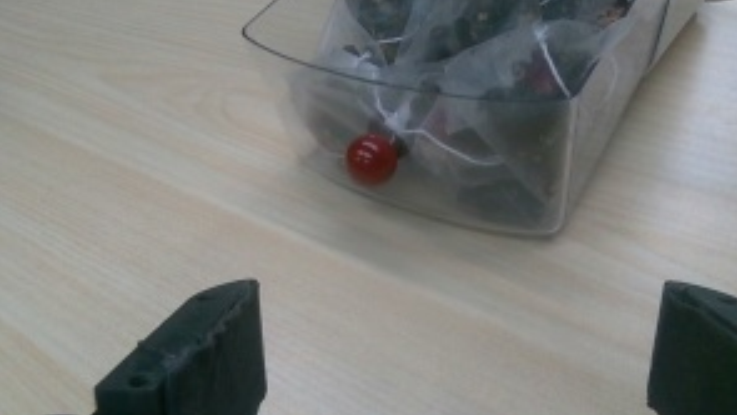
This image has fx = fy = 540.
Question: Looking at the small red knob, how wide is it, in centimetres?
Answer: 1.7 cm.

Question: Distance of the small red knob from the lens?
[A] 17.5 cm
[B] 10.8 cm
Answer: A

